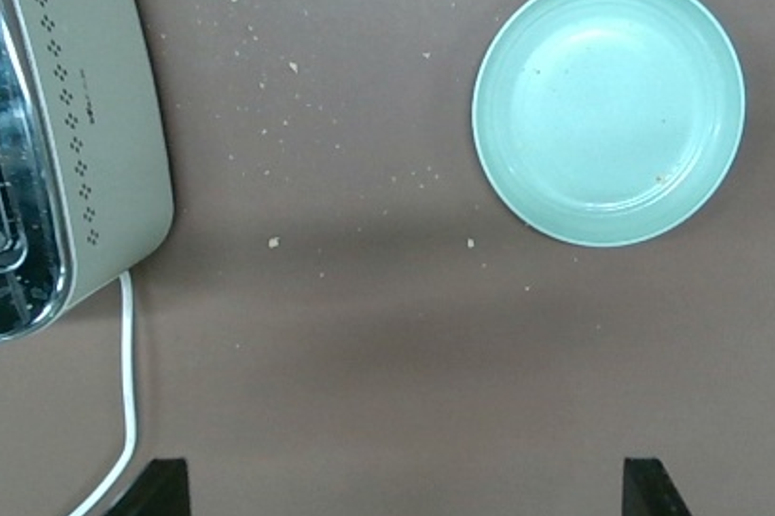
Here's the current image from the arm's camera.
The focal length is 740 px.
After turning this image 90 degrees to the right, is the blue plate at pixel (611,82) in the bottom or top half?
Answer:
Bottom.
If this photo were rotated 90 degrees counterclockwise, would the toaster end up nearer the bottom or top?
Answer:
Bottom.
